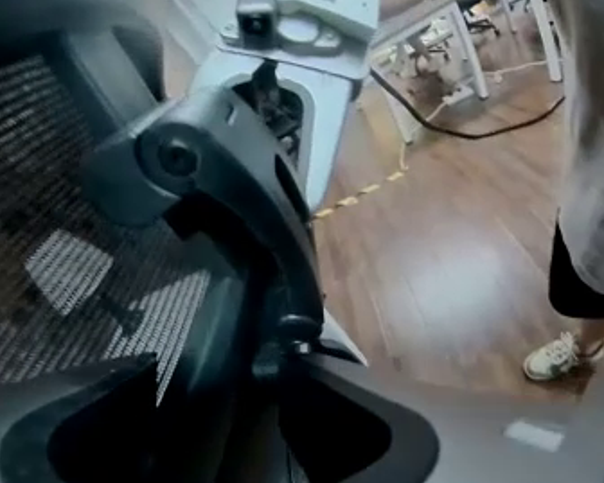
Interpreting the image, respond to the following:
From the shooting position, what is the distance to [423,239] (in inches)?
52.32

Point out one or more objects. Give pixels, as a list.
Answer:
- dark back strut (213, 212)

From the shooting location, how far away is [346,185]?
1.97m

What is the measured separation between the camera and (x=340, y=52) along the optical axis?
0.15 metres

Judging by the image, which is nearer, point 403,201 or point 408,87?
point 403,201

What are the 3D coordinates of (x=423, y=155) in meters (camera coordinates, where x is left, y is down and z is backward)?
(-0.809, -0.543, -1.737)

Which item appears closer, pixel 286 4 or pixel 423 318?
pixel 286 4

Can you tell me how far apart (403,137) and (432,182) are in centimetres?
61.2

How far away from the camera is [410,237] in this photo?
1.38 metres

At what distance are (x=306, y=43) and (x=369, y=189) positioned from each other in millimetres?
1725

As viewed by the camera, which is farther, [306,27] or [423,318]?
[423,318]

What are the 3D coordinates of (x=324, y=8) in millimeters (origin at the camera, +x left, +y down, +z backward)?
(-21, -134, -129)

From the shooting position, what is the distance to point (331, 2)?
128 millimetres

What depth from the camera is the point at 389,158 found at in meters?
1.90

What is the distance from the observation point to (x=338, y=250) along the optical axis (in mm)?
1581

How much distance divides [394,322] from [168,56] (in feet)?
8.70

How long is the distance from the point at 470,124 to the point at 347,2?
1993 mm

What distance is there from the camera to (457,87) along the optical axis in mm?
2016
